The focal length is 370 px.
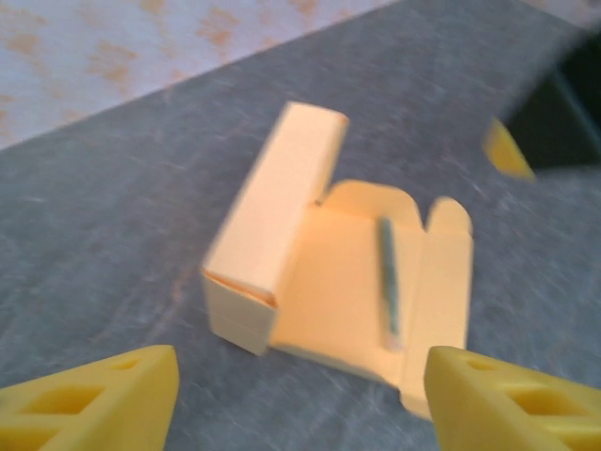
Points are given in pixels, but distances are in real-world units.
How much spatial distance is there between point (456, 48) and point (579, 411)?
0.55 meters

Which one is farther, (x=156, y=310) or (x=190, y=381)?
(x=156, y=310)

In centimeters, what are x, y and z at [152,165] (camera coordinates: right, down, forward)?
(-15.2, -6.4, 39.1)

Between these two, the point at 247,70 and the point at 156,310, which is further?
the point at 247,70

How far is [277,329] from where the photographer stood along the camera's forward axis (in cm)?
28.4

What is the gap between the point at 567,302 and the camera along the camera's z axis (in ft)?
0.96

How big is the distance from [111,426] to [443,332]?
0.27m

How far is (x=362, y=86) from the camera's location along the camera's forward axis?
1.514 feet

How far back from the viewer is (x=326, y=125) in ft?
0.84

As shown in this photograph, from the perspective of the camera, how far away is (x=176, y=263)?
0.32 meters

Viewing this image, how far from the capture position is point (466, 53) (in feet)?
1.64

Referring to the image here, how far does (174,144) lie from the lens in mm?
409

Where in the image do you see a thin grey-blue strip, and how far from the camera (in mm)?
(387,281), 305 mm

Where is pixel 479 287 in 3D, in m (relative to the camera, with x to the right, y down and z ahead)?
(0.150, 0.050, 0.301)

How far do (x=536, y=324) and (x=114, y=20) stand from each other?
510mm

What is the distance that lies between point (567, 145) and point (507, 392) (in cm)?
16.5

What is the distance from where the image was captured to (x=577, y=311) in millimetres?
287

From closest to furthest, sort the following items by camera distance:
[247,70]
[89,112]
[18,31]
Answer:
[18,31]
[89,112]
[247,70]
